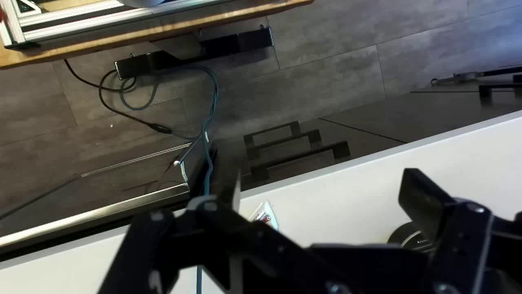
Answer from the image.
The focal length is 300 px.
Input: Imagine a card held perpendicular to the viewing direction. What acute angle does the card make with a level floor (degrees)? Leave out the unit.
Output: 11
